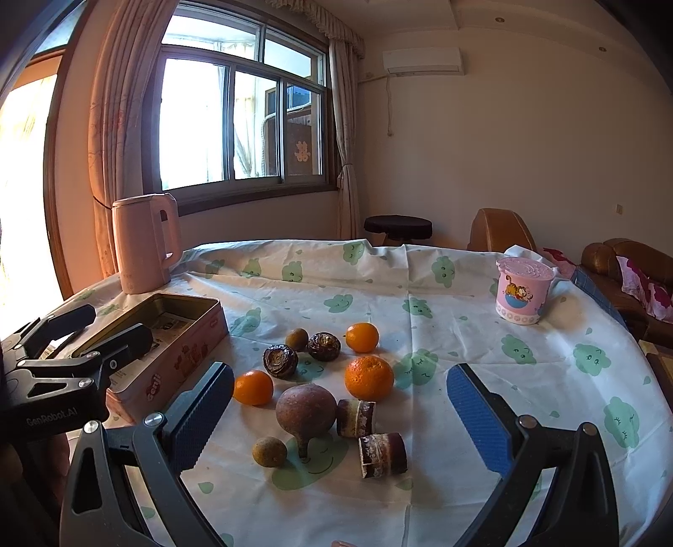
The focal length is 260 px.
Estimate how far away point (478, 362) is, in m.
0.263
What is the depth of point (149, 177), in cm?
93.1
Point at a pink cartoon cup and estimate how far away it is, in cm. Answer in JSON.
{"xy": [524, 282], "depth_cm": 30.5}
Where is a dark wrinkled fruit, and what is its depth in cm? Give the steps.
Position in the image: (323, 346)
Edge pixels: (309, 339), (338, 354)
Apparent size = sqrt((338 - 309)^2 + (354 - 339)^2) = 33 px
Actual size ≈ 3.7 cm
Distance = focal length * actual size / apparent size = 260 * 3.7 / 33 = 29.2 cm
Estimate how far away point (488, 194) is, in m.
1.990
